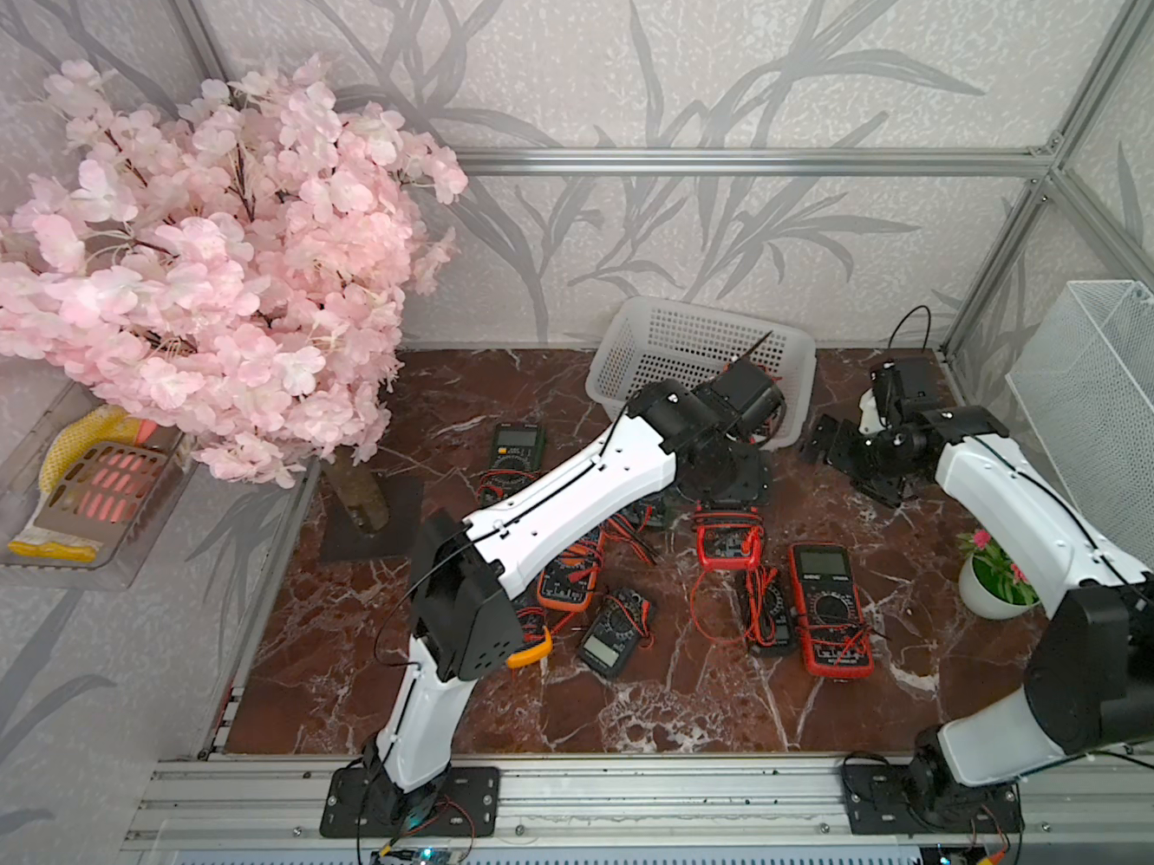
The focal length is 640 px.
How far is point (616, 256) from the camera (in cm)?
112.9
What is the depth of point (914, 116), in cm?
93.8
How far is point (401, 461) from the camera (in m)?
1.070
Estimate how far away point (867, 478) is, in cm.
76.9
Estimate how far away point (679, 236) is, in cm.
109.5
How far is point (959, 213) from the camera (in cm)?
106.1
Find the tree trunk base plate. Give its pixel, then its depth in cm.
(400, 533), 97.7 cm
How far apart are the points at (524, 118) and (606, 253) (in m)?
0.266
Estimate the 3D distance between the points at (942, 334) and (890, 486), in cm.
59.4
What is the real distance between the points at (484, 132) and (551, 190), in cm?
13.5
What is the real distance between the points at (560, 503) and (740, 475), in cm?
27.4
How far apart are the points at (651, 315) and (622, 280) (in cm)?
8.4
